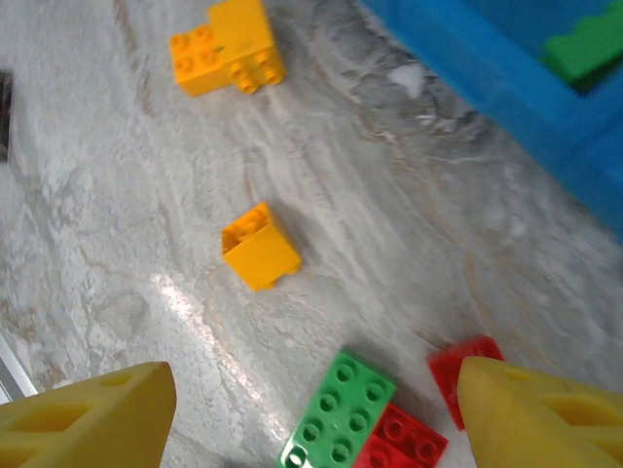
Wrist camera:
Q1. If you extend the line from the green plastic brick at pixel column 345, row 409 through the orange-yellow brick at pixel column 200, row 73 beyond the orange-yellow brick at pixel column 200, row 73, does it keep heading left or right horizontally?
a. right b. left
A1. b

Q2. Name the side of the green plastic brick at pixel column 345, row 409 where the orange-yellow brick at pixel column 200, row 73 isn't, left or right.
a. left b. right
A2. b

